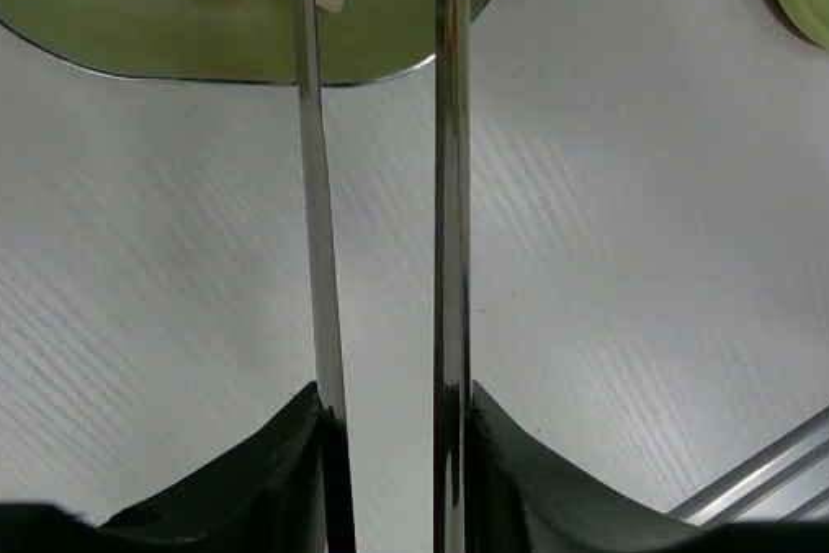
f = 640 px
teleop check: sideways distance from claw to the green dish at pixel <103, 20>?
(A) left 0.076 m
(B) right 0.076 m
A
How far forward until the jaws are level with the green dish at pixel <103, 20>?
(A) 0.127 m
(B) 0.082 m
(C) 0.053 m
B
